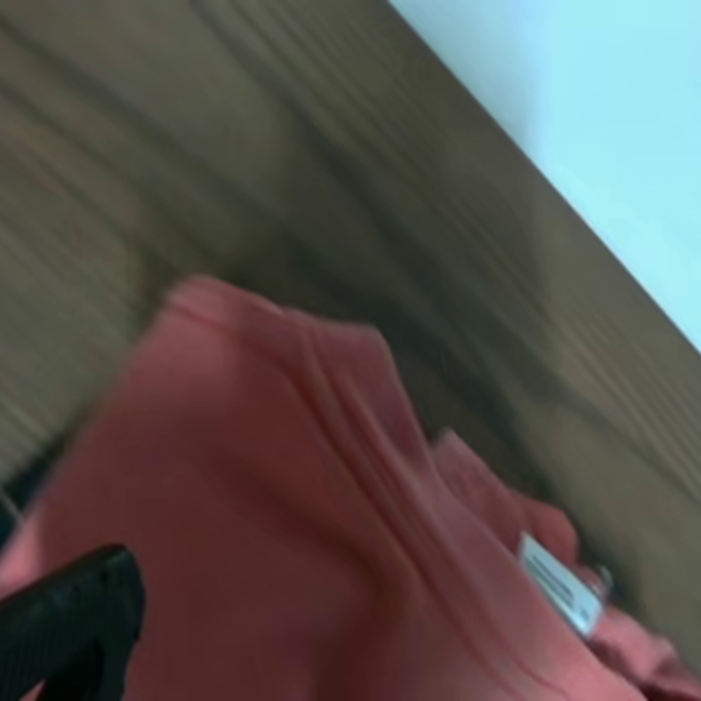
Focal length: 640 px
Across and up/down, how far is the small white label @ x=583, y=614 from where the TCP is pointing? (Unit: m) 0.042 m right and 0.079 m down
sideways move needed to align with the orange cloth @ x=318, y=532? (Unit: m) 0.038 m left
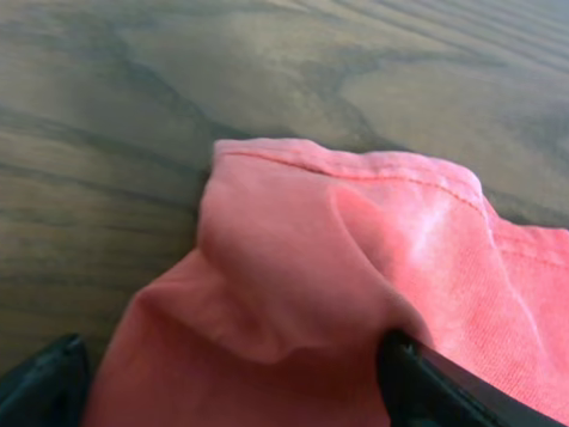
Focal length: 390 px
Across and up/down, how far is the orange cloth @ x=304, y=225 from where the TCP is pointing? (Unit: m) 0.021 m right and 0.020 m up
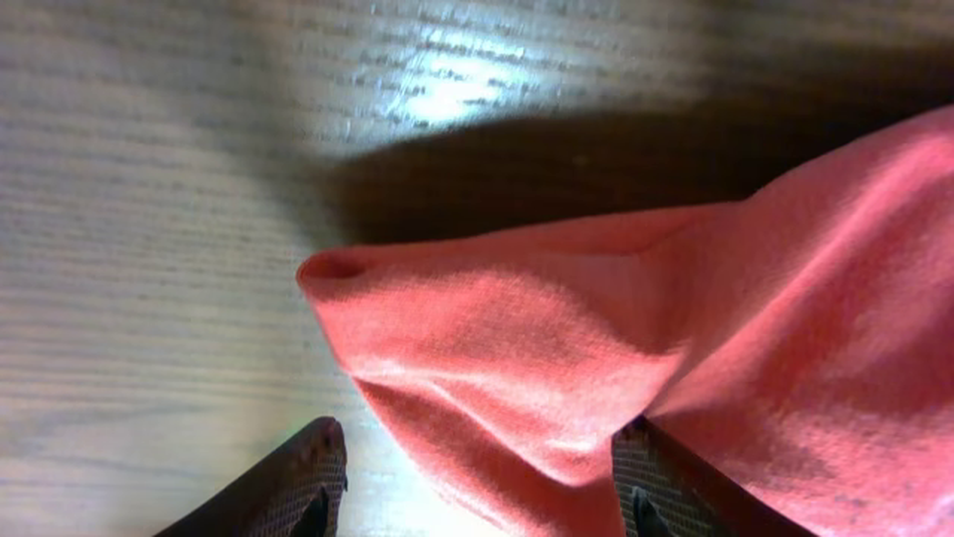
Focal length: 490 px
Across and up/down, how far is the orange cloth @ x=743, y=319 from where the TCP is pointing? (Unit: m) 0.044 m right and 0.030 m up
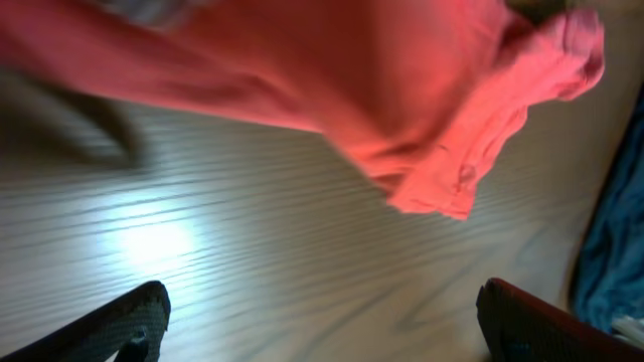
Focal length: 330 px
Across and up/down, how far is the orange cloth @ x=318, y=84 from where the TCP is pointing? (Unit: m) 0.002 m left and 0.049 m up
